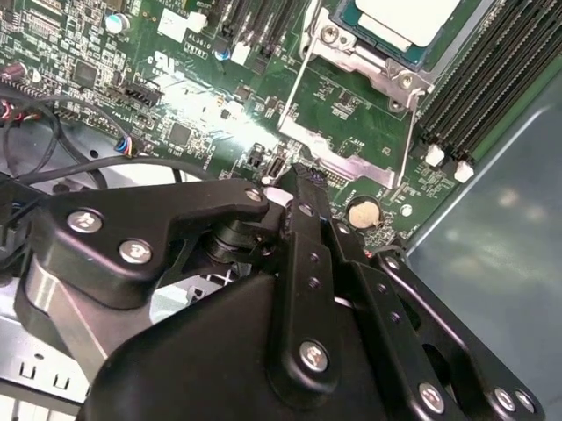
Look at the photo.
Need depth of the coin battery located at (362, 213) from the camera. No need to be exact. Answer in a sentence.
Measured from the camera, the coin battery located at (362, 213) is 22 cm away.
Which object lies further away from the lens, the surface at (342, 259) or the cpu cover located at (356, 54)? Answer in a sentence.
When the surface at (342, 259) and the cpu cover located at (356, 54) are compared by camera distance, the farther is the cpu cover located at (356, 54).
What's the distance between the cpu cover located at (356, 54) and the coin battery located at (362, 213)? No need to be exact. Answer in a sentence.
The coin battery located at (362, 213) lies at a distance from the cpu cover located at (356, 54) of about 9 cm.
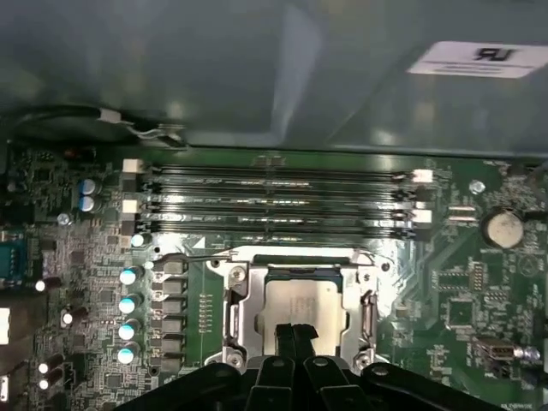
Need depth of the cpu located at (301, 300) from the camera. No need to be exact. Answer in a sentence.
Measured from the camera, the cpu located at (301, 300) is 18 cm away.
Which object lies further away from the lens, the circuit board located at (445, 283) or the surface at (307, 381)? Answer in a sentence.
When the circuit board located at (445, 283) and the surface at (307, 381) are compared by camera distance, the farther is the circuit board located at (445, 283).
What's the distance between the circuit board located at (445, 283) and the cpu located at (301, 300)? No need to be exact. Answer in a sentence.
The cpu located at (301, 300) lies at a distance from the circuit board located at (445, 283) of about 8 cm.
